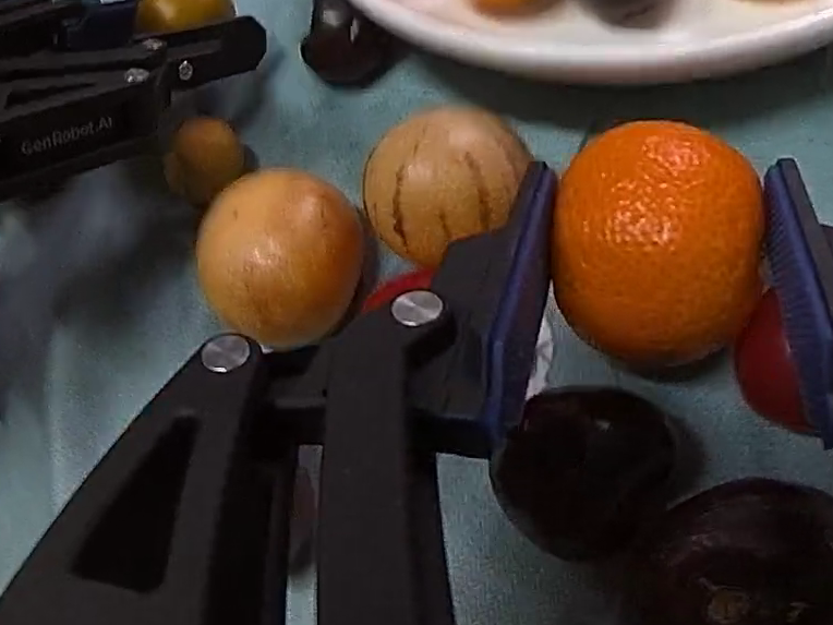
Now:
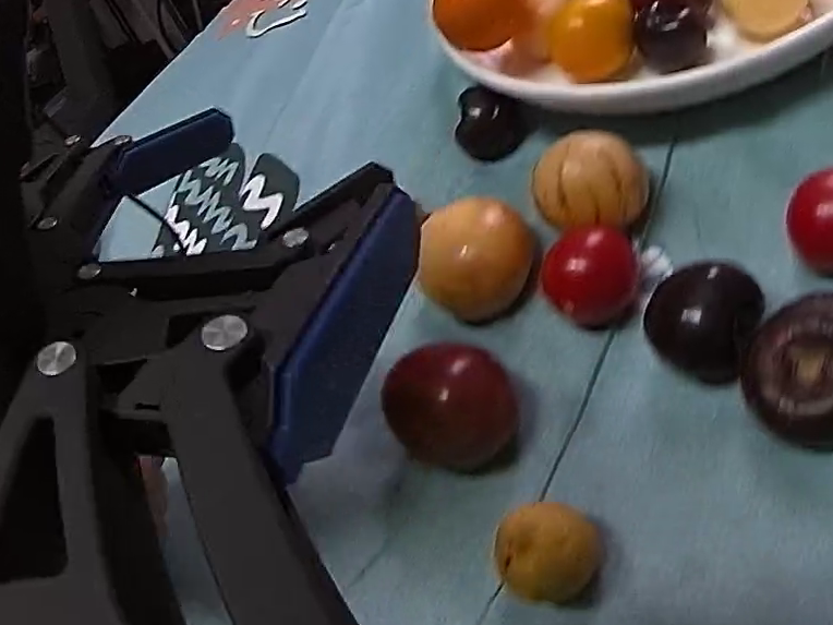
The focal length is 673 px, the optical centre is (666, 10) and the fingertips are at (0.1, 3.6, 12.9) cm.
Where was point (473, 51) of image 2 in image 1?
out of view
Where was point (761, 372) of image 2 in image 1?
[656, 577]
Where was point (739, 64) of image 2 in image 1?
[708, 44]
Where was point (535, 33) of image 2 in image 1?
out of view
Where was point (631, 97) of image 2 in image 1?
[537, 63]
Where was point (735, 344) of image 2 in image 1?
[626, 521]
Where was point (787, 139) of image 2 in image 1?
[761, 168]
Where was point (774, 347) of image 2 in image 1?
[680, 554]
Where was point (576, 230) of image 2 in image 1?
[415, 266]
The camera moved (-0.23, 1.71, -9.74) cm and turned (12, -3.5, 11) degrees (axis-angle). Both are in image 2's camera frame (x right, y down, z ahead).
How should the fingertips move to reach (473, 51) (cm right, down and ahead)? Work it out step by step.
Same point in image 1: out of view, so can't triangulate
Depth ≈ 32.0 cm
Right of the camera ≈ -9.5 cm
Down from the camera ≈ 2.1 cm
Offset = (right, down, depth) - fingertips = (-9.5, 2.1, 32.0) - (0.1, 3.6, 12.9) = (-9.6, -1.5, 19.1) cm
Between the fingers? no
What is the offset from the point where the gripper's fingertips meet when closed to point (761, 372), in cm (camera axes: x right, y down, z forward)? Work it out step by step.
Same point in image 1: (656, 577)
Lens distortion: too large to triangulate
Depth ≈ 15.5 cm
Right of the camera ≈ 2.5 cm
Down from the camera ≈ 9.4 cm
Offset = (right, down, depth) - fingertips = (2.5, 9.4, 15.5) - (0.1, 3.6, 12.9) = (2.4, 5.8, 2.6) cm
Between the fingers? no
